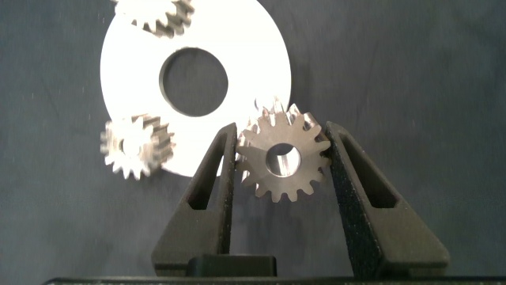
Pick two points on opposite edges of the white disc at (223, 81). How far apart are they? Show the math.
Real size ≈ 13.6 cm
Edges: (106, 105), (289, 68)
Size in the image = sqrt((289 - 106)^2 + (105 - 68)^2) = 187 px
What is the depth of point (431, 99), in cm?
17.7
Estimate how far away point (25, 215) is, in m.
0.225
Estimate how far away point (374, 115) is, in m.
0.182
